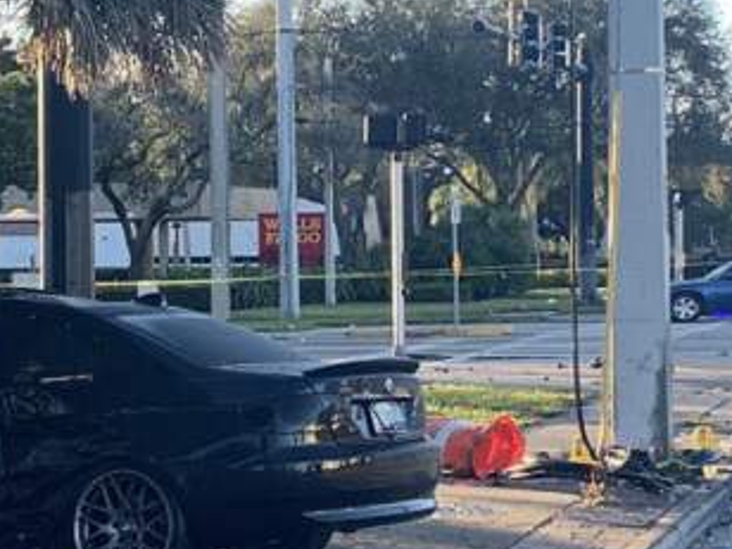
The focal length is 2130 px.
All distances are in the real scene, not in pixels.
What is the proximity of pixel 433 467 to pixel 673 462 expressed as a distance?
5.02 metres

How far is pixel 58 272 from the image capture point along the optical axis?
61.9ft

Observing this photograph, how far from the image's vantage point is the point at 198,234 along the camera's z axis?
79297 millimetres

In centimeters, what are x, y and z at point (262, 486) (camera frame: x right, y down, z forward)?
(-49, 100, 1004)

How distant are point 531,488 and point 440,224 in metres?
47.8

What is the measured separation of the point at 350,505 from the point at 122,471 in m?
1.11

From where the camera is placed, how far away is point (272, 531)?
33.7 feet

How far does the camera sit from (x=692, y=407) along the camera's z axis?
74.1 ft

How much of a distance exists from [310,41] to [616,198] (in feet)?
136

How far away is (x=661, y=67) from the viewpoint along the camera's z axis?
616 inches

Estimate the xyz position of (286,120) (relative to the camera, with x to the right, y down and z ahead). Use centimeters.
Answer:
(-156, -303, 4188)

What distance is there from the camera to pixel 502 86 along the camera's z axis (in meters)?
56.2

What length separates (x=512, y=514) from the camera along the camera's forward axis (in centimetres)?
1359

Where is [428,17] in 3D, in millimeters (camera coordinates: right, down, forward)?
(1674, -6833, 56810)

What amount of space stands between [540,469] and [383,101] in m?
42.0

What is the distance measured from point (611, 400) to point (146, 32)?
23.7 feet

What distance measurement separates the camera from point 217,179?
40.5m

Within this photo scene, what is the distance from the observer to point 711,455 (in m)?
16.9
